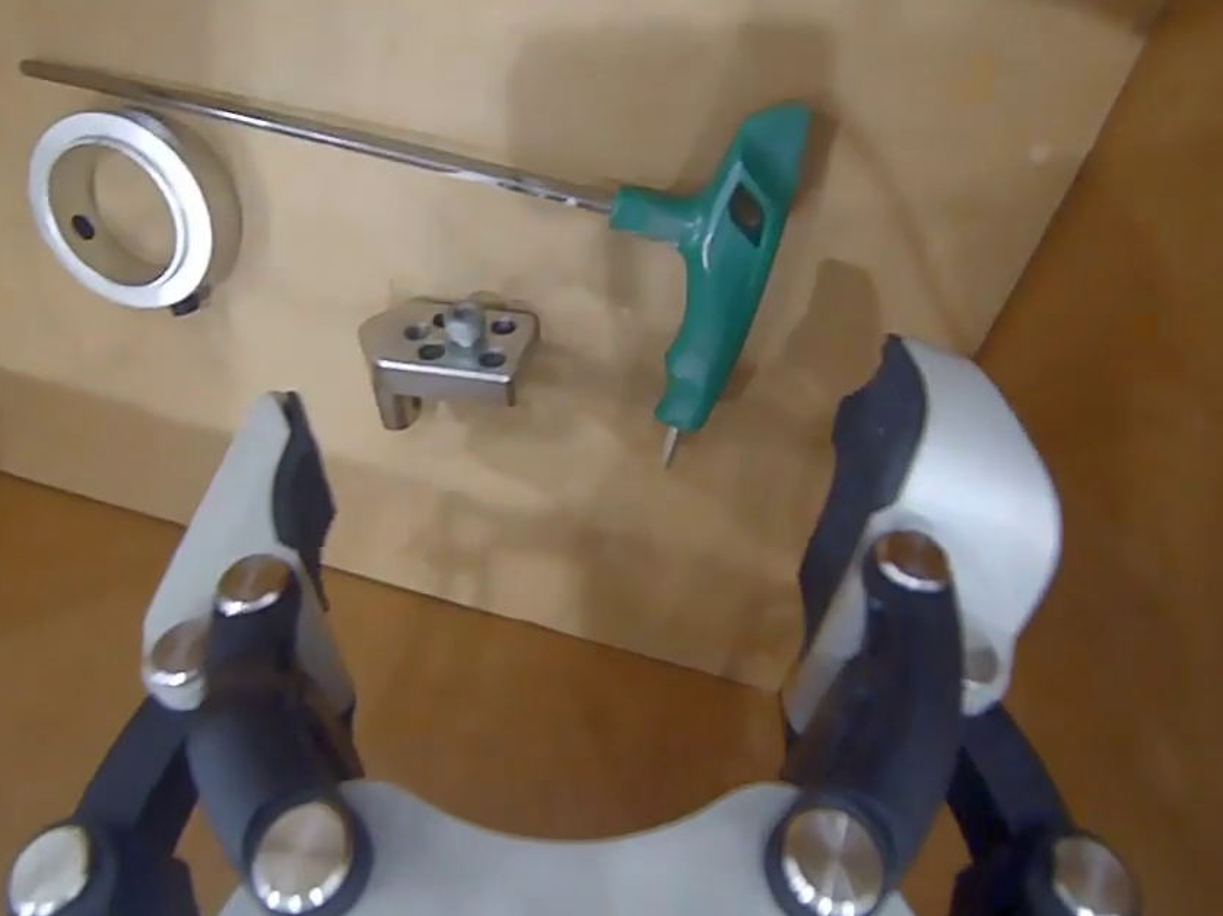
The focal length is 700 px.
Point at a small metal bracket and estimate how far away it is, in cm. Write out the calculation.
Position in the image: (450, 363)
Opposite edges: (370, 372), (537, 335)
Span in the image = √((537 − 370)² + (372 − 335)²) = 171 px
Real span ≈ 4.1 cm
Distance = focal length × real span ÷ span in the image = 700 × 4.1 ÷ 171 = 16.8 cm
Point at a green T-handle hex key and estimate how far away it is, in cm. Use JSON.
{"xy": [728, 257], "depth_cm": 14.9}
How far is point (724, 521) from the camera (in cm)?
20.5
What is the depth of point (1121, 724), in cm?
10.1
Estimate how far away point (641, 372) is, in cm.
18.7
